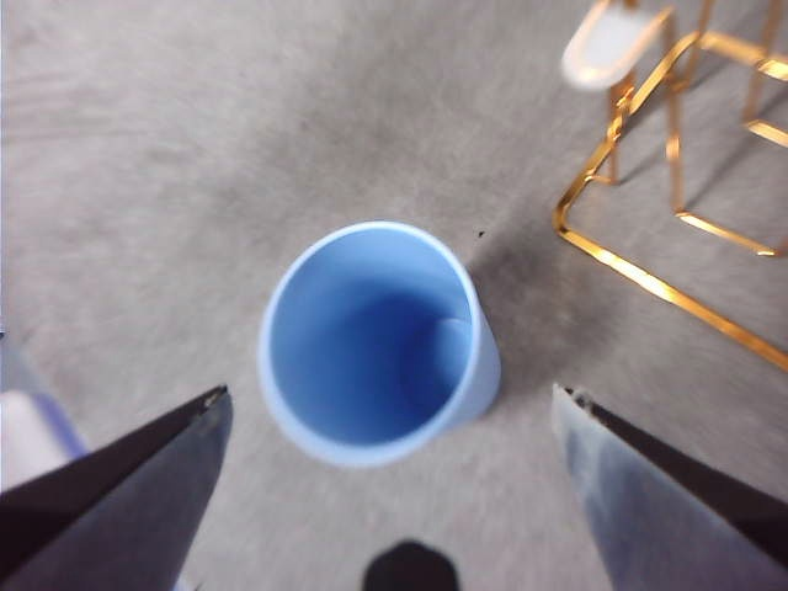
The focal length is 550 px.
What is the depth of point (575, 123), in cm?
30.2
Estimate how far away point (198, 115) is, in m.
0.40
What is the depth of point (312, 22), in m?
0.39
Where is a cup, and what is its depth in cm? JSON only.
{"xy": [378, 357], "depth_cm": 27.7}
